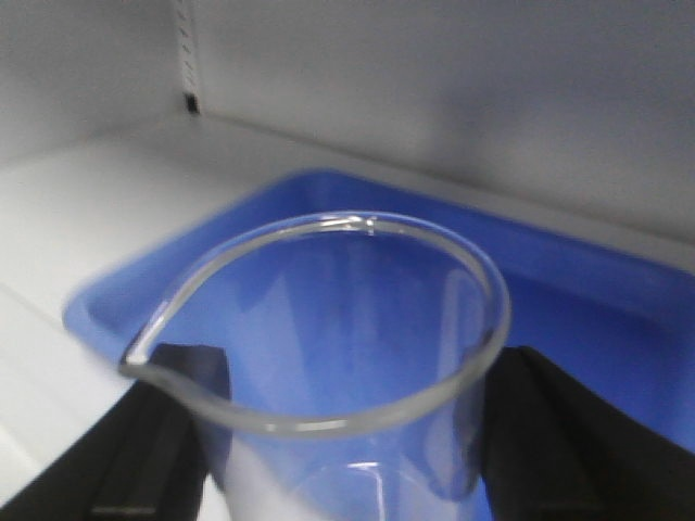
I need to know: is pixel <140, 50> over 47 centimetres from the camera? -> yes
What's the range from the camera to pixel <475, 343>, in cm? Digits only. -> 10.5
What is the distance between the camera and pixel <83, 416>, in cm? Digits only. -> 30.4
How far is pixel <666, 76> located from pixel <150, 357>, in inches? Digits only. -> 17.7
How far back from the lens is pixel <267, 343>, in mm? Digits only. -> 130
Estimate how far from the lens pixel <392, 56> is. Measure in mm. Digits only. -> 542
